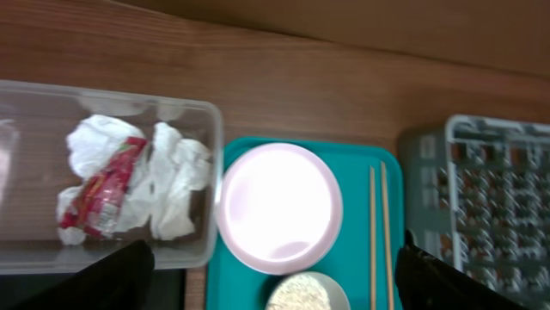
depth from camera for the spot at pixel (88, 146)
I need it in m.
0.359 m
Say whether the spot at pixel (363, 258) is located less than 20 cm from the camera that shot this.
no
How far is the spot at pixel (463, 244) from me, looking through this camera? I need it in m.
0.473 m
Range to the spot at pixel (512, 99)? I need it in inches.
22.1 in
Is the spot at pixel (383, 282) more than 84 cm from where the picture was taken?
no
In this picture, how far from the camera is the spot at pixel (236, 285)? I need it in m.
0.394 m
